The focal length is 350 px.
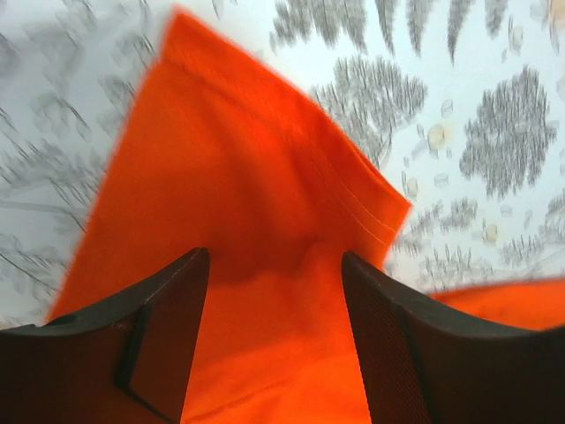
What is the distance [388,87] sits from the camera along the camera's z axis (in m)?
0.150

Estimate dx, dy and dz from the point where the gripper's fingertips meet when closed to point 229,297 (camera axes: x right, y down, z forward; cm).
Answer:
(-2.0, 2.0, 1.3)

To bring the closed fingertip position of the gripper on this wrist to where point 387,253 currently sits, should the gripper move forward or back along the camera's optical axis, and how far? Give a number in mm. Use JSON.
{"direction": "forward", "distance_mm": 31}

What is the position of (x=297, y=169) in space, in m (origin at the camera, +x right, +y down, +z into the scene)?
(0.010, -0.020, 0.151)

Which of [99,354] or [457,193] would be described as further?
[457,193]

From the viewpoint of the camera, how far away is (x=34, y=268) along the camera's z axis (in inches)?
5.43

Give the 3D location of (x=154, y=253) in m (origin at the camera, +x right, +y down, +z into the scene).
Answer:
(-0.052, 0.017, 0.148)

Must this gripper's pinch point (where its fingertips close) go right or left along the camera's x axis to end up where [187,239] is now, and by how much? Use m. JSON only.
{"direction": "left", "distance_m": 0.036}

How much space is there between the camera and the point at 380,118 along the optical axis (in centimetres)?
15.4

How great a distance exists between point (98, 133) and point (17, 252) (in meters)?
0.057

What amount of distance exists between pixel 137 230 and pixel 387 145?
116mm

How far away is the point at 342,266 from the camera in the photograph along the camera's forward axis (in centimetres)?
14.5

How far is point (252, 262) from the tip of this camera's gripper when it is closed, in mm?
14

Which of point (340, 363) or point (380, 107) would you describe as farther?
point (340, 363)

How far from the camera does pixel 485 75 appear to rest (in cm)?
15.9

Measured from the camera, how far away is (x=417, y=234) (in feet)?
0.593

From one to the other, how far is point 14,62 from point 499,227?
235 mm

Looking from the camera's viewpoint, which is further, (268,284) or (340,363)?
(340,363)

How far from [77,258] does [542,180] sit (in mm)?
238

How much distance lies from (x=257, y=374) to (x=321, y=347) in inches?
1.44

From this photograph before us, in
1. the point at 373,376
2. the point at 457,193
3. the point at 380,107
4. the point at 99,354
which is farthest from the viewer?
the point at 457,193

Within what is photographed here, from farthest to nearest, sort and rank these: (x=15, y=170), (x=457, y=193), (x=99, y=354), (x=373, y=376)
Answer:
(x=457, y=193), (x=15, y=170), (x=373, y=376), (x=99, y=354)

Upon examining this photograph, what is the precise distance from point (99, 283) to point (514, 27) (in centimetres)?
21.6

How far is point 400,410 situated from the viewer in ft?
0.259

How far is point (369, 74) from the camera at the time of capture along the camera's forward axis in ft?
0.478

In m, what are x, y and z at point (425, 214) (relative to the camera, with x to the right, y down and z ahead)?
(0.077, -0.001, 0.178)

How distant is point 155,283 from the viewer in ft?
0.333
